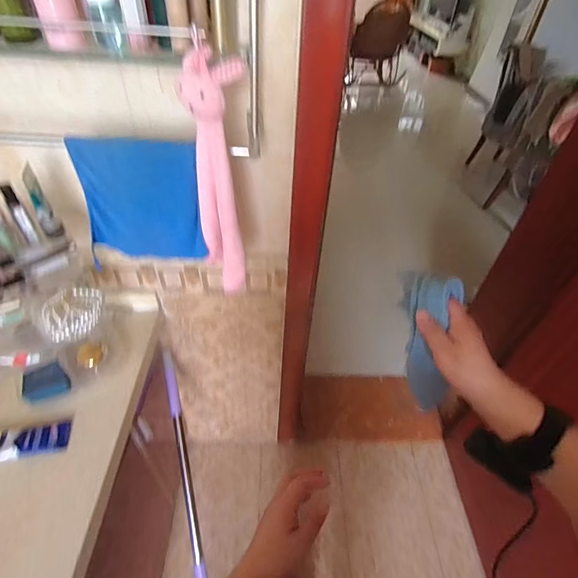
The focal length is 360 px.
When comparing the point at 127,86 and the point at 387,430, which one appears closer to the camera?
the point at 127,86

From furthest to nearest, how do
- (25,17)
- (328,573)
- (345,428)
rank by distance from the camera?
(345,428)
(328,573)
(25,17)

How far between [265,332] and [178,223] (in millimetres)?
459

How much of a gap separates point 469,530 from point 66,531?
4.411ft

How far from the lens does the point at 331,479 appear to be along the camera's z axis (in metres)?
1.394

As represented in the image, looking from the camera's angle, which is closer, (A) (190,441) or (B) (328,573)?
(B) (328,573)

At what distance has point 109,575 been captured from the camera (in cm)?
114.6

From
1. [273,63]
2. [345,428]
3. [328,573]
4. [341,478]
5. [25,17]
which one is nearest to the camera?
[25,17]

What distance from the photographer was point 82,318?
0.651 meters

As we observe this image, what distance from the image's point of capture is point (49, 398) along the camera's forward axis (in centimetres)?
70.9

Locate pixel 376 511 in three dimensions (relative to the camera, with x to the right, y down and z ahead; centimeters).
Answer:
(32.1, 81.8, 134.1)

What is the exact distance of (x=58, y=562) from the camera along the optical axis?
53.4 centimetres

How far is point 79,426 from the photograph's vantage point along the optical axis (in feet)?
2.258

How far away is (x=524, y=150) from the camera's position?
2.362m

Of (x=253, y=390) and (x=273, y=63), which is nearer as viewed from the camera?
(x=273, y=63)

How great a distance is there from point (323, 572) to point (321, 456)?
1.194 feet

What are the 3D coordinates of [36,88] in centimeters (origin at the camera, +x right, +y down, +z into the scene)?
(-39.8, -31.7, 57.4)

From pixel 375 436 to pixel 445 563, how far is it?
1.512ft

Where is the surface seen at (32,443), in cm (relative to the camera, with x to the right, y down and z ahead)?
(-46.1, 27.7, 65.4)

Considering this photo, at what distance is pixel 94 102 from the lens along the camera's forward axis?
0.589 m

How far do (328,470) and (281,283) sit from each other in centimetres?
91.5

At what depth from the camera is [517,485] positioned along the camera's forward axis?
15.65 inches

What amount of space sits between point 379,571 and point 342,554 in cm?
13.0
